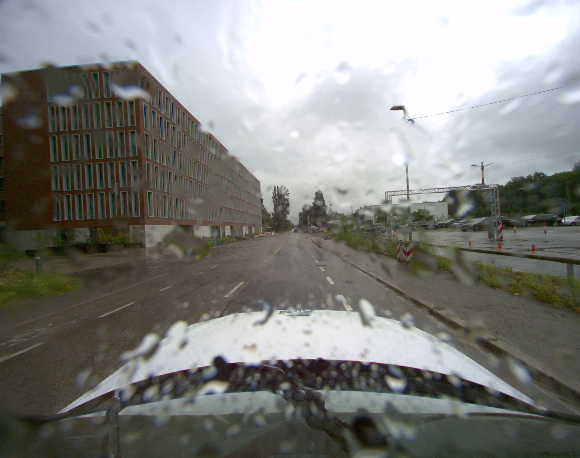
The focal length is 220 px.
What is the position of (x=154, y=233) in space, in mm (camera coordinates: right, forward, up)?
(-16678, 25984, -688)

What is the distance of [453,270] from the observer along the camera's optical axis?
6.17m

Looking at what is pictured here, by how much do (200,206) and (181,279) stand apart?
107 ft

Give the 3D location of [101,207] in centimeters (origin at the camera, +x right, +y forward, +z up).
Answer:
(-2220, 2498, 232)

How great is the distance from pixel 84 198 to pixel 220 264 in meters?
24.7

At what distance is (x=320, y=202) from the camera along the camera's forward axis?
72.2 meters

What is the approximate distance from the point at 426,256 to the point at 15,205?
41.4m

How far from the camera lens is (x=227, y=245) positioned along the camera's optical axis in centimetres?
3010

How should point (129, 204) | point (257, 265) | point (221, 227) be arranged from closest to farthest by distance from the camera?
point (257, 265) → point (129, 204) → point (221, 227)

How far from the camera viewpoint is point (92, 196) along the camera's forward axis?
84.3 ft

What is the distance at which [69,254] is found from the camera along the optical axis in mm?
18909

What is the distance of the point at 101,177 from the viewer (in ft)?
82.4

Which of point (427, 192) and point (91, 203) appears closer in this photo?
point (427, 192)

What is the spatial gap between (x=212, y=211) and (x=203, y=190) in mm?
4779

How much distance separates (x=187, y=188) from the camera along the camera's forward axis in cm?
3379

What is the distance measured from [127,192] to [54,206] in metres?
9.00

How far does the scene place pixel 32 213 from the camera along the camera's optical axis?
82.7 feet

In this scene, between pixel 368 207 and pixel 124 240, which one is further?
pixel 368 207

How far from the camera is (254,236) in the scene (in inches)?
2230

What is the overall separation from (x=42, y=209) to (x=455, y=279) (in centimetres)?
3885

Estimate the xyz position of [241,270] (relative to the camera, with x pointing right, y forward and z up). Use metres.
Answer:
(-2.18, 9.04, -1.77)

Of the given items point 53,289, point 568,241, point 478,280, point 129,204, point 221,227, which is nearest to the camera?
point 478,280

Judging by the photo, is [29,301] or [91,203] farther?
[91,203]
